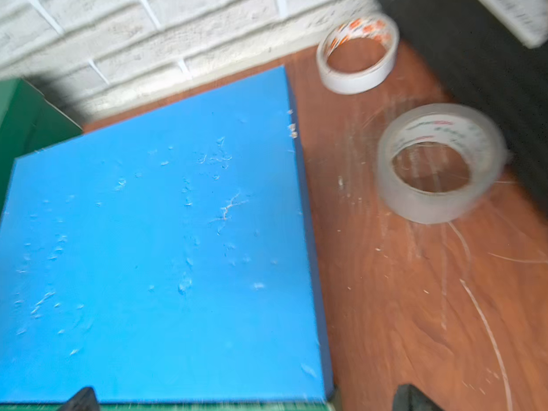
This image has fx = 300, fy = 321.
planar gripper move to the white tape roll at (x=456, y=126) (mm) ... right: 191, then up: 49
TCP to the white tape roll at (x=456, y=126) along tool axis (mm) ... 233
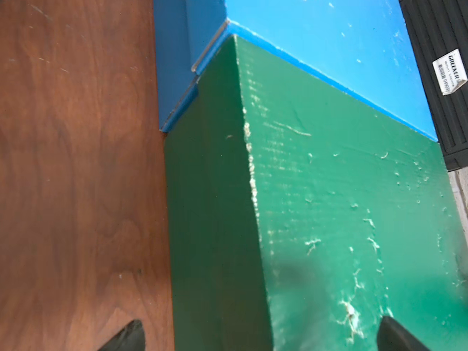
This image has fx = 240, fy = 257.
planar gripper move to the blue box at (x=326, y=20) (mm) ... right: 49, then up: 114
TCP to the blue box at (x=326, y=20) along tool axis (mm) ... 159
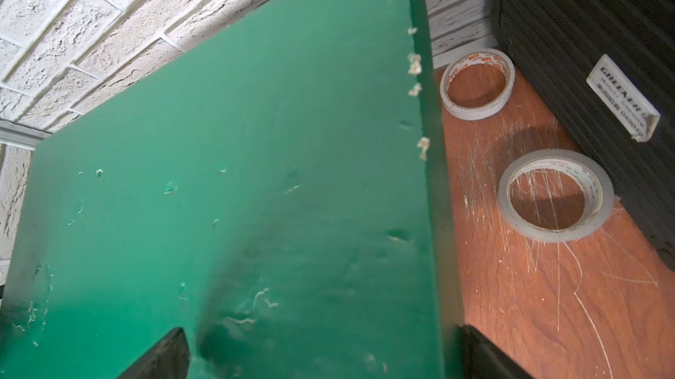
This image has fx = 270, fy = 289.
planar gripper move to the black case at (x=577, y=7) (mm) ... right: 192, then up: 114
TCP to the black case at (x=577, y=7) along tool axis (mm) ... 182
